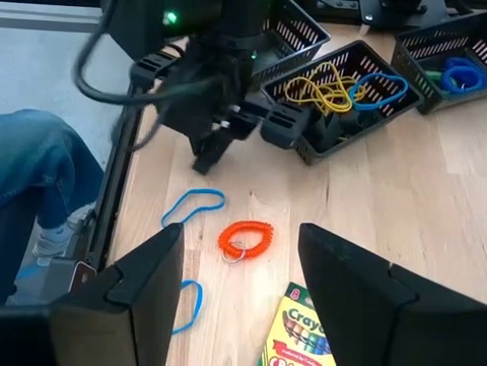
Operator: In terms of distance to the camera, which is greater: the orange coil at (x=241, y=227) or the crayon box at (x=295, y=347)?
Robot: orange coil
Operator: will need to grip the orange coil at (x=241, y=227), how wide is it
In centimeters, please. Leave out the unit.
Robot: 4
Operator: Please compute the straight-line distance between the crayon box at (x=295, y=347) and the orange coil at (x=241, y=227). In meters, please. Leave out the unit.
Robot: 0.13
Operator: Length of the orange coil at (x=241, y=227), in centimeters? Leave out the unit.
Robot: 6
